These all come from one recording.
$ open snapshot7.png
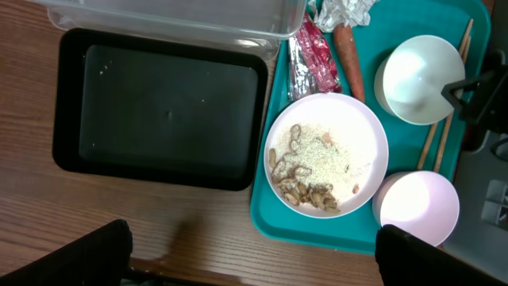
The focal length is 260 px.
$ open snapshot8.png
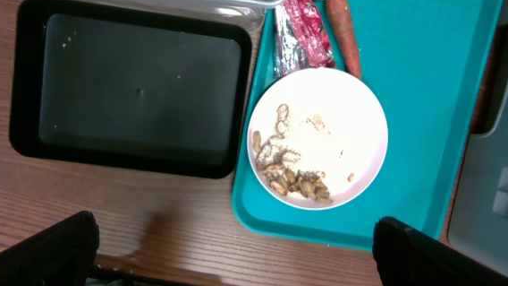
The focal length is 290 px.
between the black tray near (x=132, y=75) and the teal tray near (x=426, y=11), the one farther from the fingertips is the teal tray.
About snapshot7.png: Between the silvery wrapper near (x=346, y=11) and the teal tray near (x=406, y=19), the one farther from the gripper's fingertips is the teal tray.
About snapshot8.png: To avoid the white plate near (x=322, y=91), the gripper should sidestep left.
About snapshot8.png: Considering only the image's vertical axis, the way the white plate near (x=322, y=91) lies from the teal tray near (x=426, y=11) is down.
